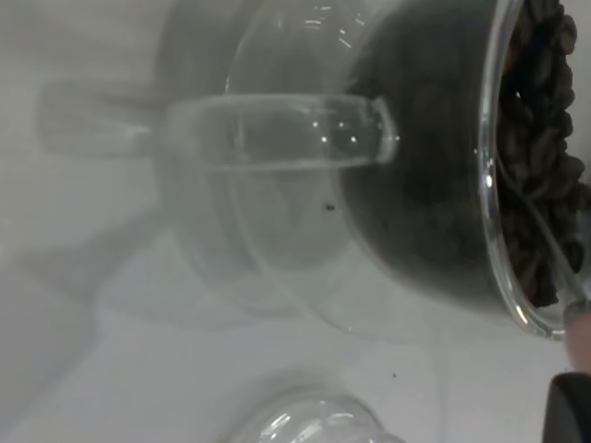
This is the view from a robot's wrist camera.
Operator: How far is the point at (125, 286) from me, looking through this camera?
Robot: 19.9 cm
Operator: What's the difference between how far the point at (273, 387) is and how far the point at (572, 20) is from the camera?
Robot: 3.7 cm
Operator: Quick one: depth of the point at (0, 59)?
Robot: 17.3 cm
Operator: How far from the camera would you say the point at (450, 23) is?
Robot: 16.6 cm
